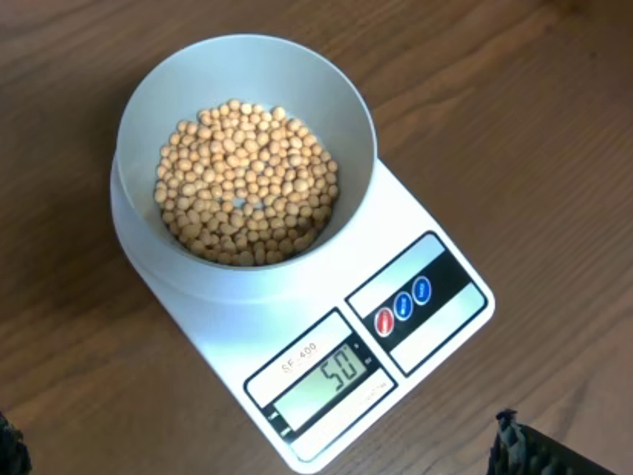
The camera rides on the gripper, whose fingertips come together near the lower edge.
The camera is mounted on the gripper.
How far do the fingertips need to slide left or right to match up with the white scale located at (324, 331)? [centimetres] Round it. Right by 3 centimetres
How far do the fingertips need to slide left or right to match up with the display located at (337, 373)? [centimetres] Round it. Right by 4 centimetres
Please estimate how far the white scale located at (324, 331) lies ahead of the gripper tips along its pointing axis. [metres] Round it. Approx. 0.16 metres
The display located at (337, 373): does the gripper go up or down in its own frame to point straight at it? Down
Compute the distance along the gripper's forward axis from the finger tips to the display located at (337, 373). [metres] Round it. Approx. 0.15 metres
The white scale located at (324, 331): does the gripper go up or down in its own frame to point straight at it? Down
